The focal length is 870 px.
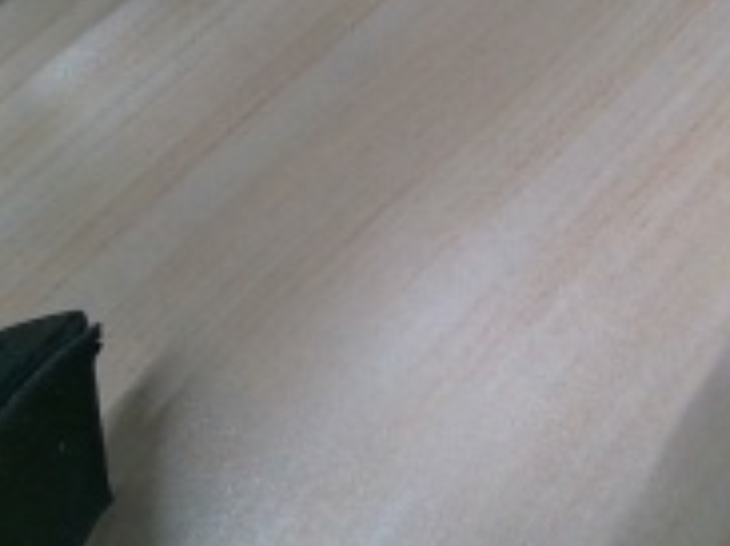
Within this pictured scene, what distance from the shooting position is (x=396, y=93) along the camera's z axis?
128mm

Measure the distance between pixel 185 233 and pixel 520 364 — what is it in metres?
0.047

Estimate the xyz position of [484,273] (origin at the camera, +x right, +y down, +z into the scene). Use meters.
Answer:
(0.016, 0.000, 0.113)

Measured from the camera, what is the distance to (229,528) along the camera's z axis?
9.7cm

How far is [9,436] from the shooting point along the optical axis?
2.73 inches

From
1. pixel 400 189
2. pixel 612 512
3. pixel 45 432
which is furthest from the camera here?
pixel 400 189

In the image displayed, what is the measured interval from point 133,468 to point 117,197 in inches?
1.51

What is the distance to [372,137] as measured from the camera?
12.4 cm

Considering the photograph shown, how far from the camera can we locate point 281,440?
4.03 inches

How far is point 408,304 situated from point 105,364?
38 millimetres

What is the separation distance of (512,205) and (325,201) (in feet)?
0.084

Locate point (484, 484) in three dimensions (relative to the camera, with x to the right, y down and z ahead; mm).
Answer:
(14, 25, 99)

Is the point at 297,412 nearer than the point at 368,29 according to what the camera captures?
Yes

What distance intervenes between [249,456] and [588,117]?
0.068 meters

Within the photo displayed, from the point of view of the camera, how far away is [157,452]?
0.102m

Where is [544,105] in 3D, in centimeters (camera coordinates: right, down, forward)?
(2.6, -2.4, 12.6)

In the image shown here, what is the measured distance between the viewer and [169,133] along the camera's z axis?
4.91 inches

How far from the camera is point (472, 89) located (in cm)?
12.8

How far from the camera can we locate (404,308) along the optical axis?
111mm

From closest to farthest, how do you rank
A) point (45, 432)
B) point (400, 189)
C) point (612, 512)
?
point (45, 432) → point (612, 512) → point (400, 189)

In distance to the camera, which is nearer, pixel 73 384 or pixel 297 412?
pixel 73 384

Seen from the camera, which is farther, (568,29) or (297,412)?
(568,29)

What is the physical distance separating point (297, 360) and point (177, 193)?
1.20 inches
